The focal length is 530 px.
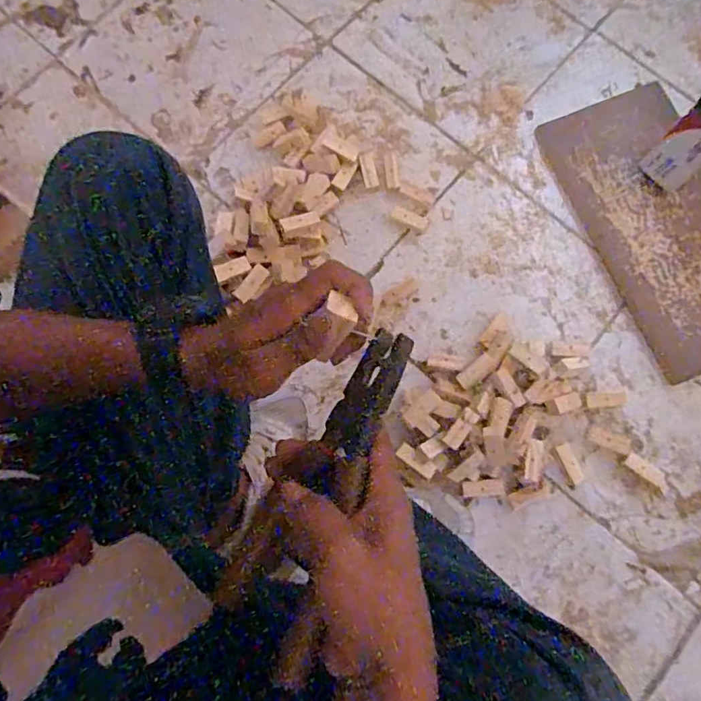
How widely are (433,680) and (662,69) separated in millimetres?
891

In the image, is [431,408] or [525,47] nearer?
[431,408]

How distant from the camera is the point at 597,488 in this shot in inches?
26.23

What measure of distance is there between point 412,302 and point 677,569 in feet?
1.56

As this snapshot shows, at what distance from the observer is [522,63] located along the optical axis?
77.5cm

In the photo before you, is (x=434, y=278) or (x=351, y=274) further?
(x=434, y=278)

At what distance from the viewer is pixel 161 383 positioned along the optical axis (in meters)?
0.34

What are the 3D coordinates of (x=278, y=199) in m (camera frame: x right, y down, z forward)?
(-0.093, -0.200, 0.699)

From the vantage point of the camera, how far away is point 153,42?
0.83 meters

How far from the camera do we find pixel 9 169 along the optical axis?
0.79 metres

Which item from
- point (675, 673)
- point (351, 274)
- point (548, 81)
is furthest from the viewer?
point (548, 81)

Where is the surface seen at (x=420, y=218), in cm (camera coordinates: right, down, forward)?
(10.4, -19.1, 74.5)

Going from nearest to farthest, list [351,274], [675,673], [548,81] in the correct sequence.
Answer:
[351,274], [675,673], [548,81]

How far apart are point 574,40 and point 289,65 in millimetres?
448

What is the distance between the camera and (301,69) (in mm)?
799

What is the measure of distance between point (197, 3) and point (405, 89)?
36.5 centimetres

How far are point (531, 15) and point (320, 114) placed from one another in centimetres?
37.6

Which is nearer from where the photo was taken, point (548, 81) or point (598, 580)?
point (598, 580)

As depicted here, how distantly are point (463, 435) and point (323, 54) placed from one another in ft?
2.02

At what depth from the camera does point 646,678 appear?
0.62 m

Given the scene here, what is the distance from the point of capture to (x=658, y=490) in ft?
2.16

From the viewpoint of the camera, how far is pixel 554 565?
0.66 m

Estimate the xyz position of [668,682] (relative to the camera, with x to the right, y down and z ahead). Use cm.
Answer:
(37.8, 39.2, 61.5)
